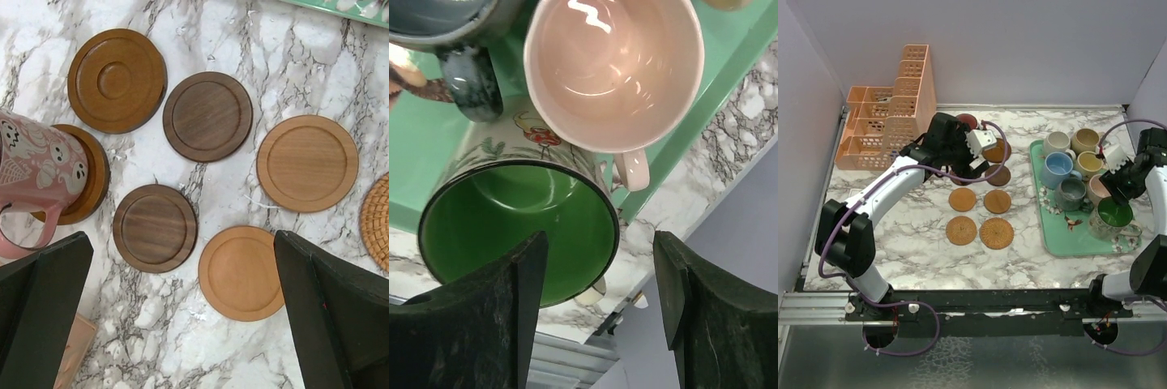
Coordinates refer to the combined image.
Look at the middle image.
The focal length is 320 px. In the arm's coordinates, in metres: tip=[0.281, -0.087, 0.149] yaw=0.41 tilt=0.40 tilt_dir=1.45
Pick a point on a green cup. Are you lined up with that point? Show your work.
Green cup: at (516, 226)
Going straight down, the gripper lands at: (569, 137)
Gap right in the image ≈ -0.047 m
Gap up in the image ≈ -0.045 m
Image right, in the arm's axes = (cos(yaw), sin(yaw)) = (cos(0.41), sin(0.41)) = (0.917, 0.399)
Image up, in the arm's axes = (-sin(yaw), cos(yaw)) = (-0.399, 0.917)
Move = gap right × image right + gap up × image up = -0.047 × (0.917, 0.399) + (-0.045) × (-0.399, 0.917) = (-0.025, -0.060) m
Target = tip + move = (0.281, -0.087) + (-0.025, -0.060) = (0.256, -0.147) m
Distance to move = √((-0.025)² + (-0.060)²) = 0.065 m
Lined up (within 0.02 m)? 0.065 ≥ 0.02, so no
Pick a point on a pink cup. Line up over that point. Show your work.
Pink cup: at (613, 69)
Going straight down, the gripper lands at: (569, 137)
Gap right in the image ≈ 0.035 m
Gap up in the image ≈ 0.052 m
Image right, in the arm's axes = (cos(yaw), sin(yaw)) = (cos(0.41), sin(0.41)) = (0.917, 0.399)
Image up, in the arm's axes = (-sin(yaw), cos(yaw)) = (-0.399, 0.917)
Move = gap right × image right + gap up × image up = 0.035 × (0.917, 0.399) + 0.052 × (-0.399, 0.917) = (0.011, 0.062) m
Target = tip + move = (0.281, -0.087) + (0.011, 0.062) = (0.292, -0.025) m
Distance to move = √(0.011² + 0.062²) = 0.063 m
Already lined up (within 0.02 m)? 0.063 ≥ 0.02, so no
